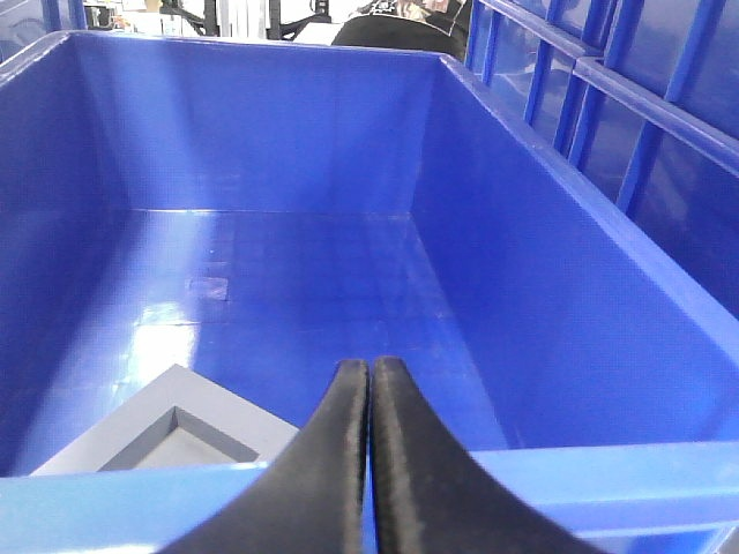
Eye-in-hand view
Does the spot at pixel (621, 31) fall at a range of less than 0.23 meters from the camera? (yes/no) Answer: No
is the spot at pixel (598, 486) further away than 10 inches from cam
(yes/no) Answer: No
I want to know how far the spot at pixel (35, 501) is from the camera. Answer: It's roughly 127 millimeters from the lens.
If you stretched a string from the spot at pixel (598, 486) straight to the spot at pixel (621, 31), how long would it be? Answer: Around 512 millimeters.
